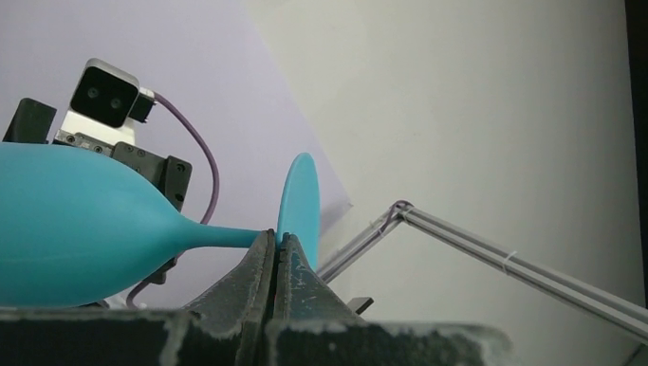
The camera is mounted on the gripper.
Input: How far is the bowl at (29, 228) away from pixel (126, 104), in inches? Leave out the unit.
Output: 8.7
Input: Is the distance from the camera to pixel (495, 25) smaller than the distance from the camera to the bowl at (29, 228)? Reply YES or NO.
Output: NO
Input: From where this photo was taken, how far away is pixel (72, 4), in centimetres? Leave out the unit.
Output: 62.6
